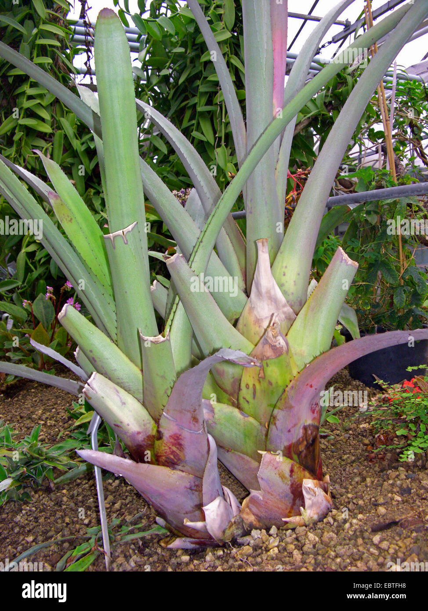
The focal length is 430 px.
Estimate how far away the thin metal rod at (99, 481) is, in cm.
54.8
